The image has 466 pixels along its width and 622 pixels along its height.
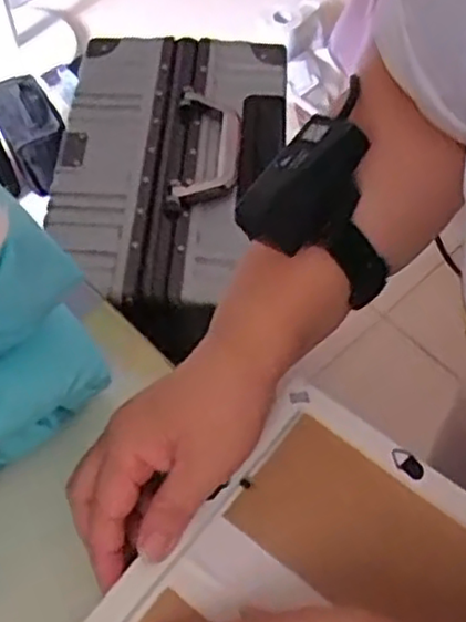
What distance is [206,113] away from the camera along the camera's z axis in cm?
81.3

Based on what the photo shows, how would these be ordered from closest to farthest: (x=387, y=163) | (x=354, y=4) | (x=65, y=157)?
(x=387, y=163)
(x=65, y=157)
(x=354, y=4)

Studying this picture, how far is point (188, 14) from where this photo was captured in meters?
1.967

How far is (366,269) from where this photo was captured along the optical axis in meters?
0.399

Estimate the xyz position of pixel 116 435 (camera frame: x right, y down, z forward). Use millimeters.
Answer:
(-59, 63, 384)

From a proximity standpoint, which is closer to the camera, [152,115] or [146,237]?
[146,237]

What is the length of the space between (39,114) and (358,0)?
24.08 inches

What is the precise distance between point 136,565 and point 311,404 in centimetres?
12.8

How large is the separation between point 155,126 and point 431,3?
1.642ft

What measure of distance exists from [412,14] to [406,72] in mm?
29

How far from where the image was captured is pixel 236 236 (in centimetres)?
73.5

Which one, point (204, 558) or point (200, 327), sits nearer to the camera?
point (204, 558)

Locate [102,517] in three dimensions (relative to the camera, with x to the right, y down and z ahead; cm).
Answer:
(-6.5, 10.3, 37.5)

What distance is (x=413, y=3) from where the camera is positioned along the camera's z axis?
33.7 centimetres

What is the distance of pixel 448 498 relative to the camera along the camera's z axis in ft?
1.303

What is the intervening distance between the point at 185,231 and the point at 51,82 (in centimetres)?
106.0

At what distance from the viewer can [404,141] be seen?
0.376 meters

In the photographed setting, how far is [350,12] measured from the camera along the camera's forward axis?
1230mm

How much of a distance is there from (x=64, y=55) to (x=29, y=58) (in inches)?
3.23

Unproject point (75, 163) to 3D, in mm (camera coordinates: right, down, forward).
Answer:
(-165, -155, 792)

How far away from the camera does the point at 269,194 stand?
359mm

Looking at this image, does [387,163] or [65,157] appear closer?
[387,163]

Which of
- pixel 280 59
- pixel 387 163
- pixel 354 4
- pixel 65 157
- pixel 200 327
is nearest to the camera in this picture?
pixel 387 163
